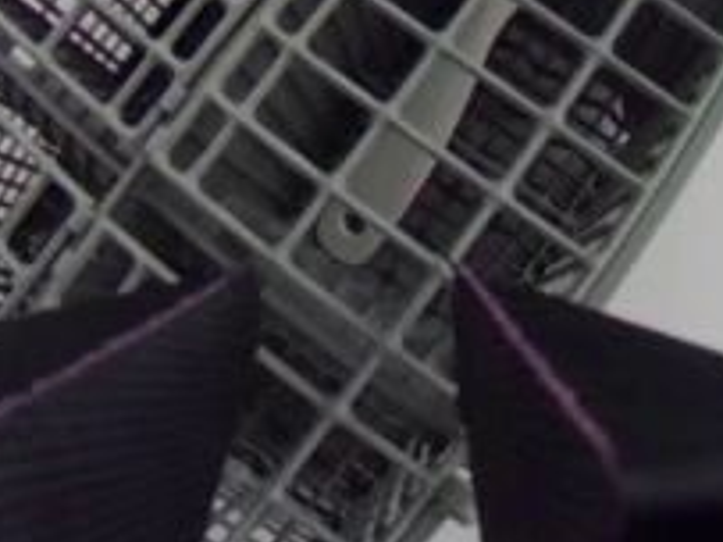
Q1. I'd like to know which is nearer the camera: the point at (674, 144) or the point at (703, 540).
A1. Of the point at (674, 144) and the point at (703, 540), the shallower in depth is the point at (703, 540).

Q2. Which one is more distant from the lens: the point at (710, 151) or the point at (443, 493)?
A2. Of the point at (710, 151) and the point at (443, 493), the one with the larger depth is the point at (710, 151).

Q3. What distance is the point at (382, 529) from the camera at?
A3. The point at (382, 529) sits 5.0 inches from the camera.

Q4. Estimate, in the real 3D scene, the distance from the point at (710, 151) to the point at (703, 540).
A4. A straight line from the point at (710, 151) to the point at (703, 540) would be 8.7 inches long.

